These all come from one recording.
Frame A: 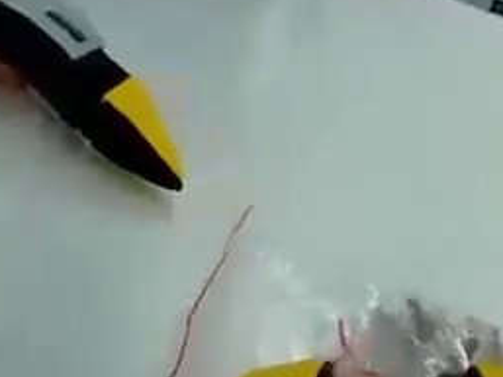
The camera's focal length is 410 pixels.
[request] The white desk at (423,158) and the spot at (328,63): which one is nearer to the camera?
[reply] the white desk at (423,158)
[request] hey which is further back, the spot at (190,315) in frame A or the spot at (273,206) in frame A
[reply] the spot at (273,206) in frame A
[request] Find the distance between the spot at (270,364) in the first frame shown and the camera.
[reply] ~13.8 centimetres
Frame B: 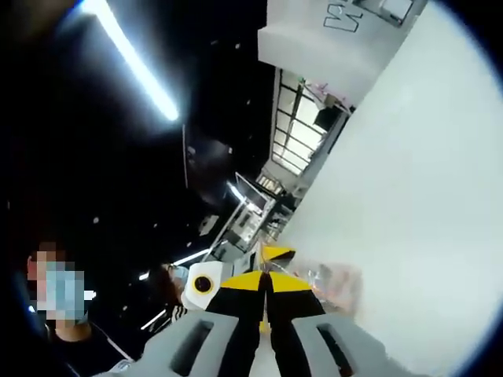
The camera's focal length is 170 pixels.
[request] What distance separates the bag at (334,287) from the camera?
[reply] ~15.7 centimetres
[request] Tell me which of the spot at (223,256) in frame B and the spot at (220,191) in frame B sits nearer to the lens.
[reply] the spot at (220,191) in frame B
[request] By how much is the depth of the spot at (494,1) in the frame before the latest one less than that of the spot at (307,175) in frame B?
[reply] 139.7 centimetres
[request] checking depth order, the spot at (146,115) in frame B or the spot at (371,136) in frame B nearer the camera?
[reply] the spot at (371,136) in frame B
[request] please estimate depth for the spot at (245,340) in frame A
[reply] ~14.5 centimetres
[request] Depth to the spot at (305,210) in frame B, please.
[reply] ~63.4 centimetres
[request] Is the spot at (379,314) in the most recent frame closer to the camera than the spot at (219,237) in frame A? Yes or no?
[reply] yes
